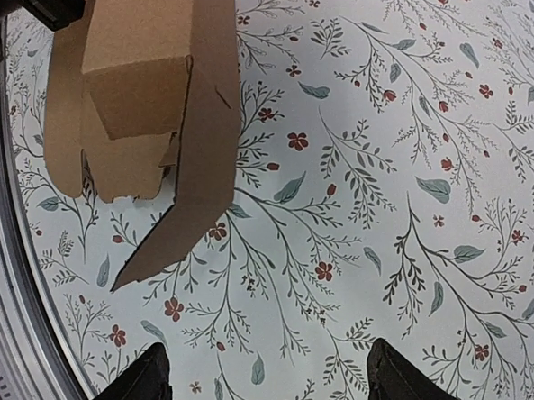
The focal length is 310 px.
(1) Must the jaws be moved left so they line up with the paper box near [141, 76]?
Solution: Yes
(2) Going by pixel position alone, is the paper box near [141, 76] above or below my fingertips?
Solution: Above
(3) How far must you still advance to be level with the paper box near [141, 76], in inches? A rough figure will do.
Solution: 2
